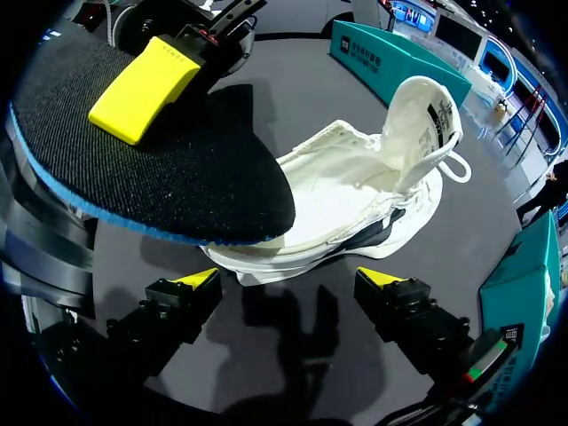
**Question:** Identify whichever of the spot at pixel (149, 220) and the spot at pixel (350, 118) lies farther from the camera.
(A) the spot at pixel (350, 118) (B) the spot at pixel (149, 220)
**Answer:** (A)

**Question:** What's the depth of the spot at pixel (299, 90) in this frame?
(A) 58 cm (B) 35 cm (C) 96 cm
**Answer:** (B)

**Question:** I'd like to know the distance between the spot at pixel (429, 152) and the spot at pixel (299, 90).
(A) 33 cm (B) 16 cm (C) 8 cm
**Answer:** (A)

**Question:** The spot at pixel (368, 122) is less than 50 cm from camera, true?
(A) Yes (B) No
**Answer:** (A)

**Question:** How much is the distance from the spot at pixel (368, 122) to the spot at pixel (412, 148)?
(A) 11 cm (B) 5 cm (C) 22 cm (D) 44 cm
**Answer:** (C)

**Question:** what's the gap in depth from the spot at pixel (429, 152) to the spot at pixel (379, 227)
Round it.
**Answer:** 4 cm

